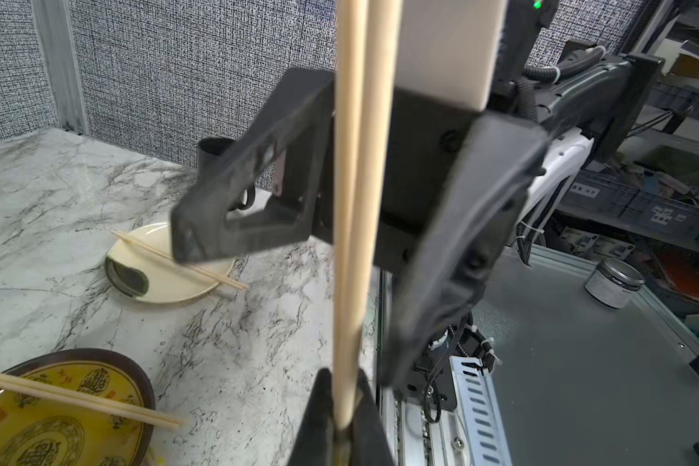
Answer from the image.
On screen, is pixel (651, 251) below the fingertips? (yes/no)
No.
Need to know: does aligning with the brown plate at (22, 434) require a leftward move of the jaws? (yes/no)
Yes.
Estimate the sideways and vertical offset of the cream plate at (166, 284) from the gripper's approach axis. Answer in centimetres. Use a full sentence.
The sideways and vertical offset from the gripper's axis to the cream plate at (166, 284) is 20.2 centimetres to the left and 16.1 centimetres down.
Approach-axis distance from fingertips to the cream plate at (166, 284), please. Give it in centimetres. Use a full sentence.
Only counting the approach direction, the cream plate at (166, 284) is forward of the fingertip plane by 23.5 centimetres.
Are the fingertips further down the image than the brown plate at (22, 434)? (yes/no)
No.
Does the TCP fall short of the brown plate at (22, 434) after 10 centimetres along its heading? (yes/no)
No.
